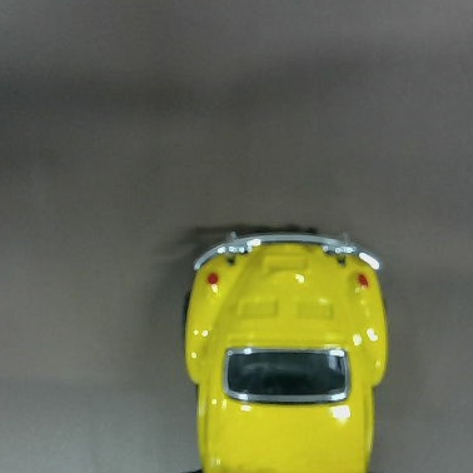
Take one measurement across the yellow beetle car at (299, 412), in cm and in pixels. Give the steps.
True span ≈ 4.0 cm
Opposite edges: (197, 412), (374, 412)
Span in pixels = 374 - 197 = 177 px
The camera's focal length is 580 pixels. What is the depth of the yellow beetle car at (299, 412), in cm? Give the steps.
Depth = focal length × true span / span in pixels = 580 × 4.0 / 177 = 13.1 cm
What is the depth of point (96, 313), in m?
0.151
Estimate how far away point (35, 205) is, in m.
0.139
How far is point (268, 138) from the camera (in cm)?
12.8
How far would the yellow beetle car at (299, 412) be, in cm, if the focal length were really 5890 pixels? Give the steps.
Depth = focal length × true span / span in pixels = 5890 × 4.0 / 177 = 133.1 cm
